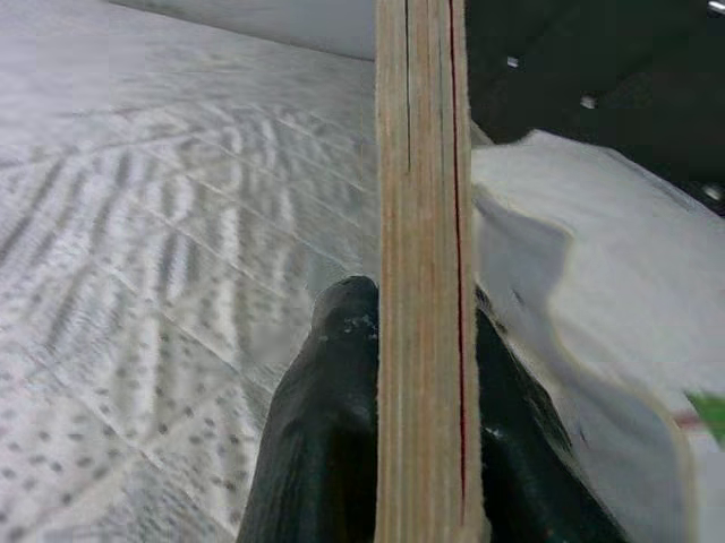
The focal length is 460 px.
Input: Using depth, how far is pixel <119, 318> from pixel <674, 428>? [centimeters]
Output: 44
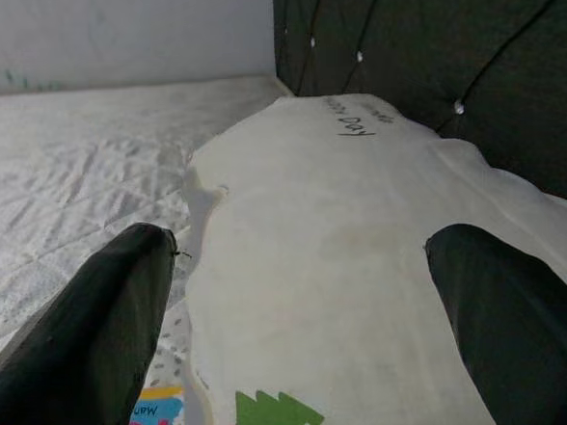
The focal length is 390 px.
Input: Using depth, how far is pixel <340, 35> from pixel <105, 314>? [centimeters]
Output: 74
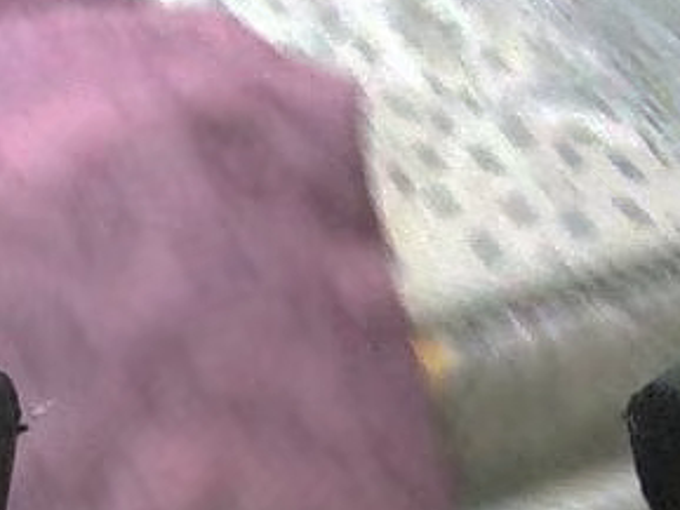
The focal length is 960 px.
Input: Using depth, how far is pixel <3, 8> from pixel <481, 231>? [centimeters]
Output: 14
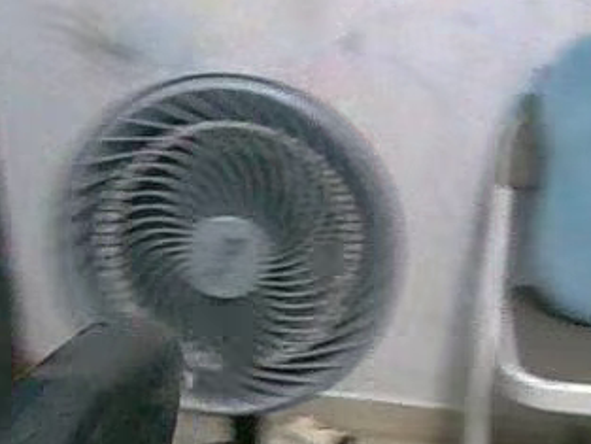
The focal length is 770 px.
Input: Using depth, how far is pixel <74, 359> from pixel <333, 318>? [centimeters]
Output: 50
